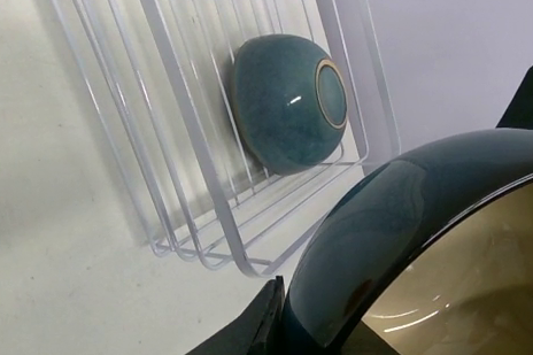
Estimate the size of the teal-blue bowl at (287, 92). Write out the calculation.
Real size: about 12.9 cm
Edges: (276, 34), (303, 170)
Size in pixels = sqrt((303 - 276)^2 + (170 - 34)^2) = 139 px
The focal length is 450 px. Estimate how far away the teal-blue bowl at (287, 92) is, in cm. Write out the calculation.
Depth = focal length * real size / size in pixels = 450 * 12.9 / 139 = 41.8 cm
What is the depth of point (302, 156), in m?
0.436
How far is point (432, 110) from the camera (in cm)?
66.7
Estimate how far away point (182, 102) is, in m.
0.242
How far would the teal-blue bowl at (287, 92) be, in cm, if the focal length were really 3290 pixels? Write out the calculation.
Depth = focal length * real size / size in pixels = 3290 * 12.9 / 139 = 305.3 cm
